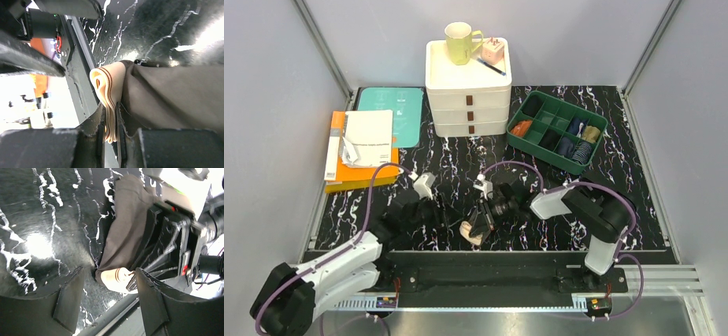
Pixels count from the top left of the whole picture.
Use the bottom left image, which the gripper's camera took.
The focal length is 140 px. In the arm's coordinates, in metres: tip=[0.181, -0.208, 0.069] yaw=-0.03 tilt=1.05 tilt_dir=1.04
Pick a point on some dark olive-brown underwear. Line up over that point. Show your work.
Dark olive-brown underwear: at (126, 234)
Spot straight below the gripper: (83, 266)
Error right in the image ≈ 0.065 m
Error up in the image ≈ 0.050 m
Image right, in the arm's axes = (cos(yaw), sin(yaw)) = (cos(-0.03), sin(-0.03)) = (1.000, -0.030)
Image up, in the arm's axes = (-sin(yaw), cos(yaw)) = (0.030, 1.000)
Move = error right × image right + error up × image up = 0.065 × (1.000, -0.030) + 0.050 × (0.030, 1.000) = (0.067, 0.048) m
New position = tip + move = (0.181, -0.208) + (0.067, 0.048) = (0.248, -0.160) m
Length of the move = √(0.067² + 0.048²) = 0.082 m
Already lined up (within 0.02 m)? 0.082 ≥ 0.02, so no
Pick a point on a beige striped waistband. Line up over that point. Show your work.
Beige striped waistband: at (115, 278)
Spot straight below the gripper: (83, 266)
Error right in the image ≈ 0.031 m
Error up in the image ≈ -0.016 m
Image right, in the arm's axes = (cos(yaw), sin(yaw)) = (cos(-0.03), sin(-0.03)) = (1.000, -0.030)
Image up, in the arm's axes = (-sin(yaw), cos(yaw)) = (0.030, 1.000)
Move = error right × image right + error up × image up = 0.031 × (1.000, -0.030) + (-0.016) × (0.030, 1.000) = (0.031, -0.017) m
New position = tip + move = (0.181, -0.208) + (0.031, -0.017) = (0.212, -0.225) m
Length of the move = √(0.031² + (-0.017)²) = 0.035 m
Already lined up (within 0.02 m)? 0.035 ≥ 0.02, so no
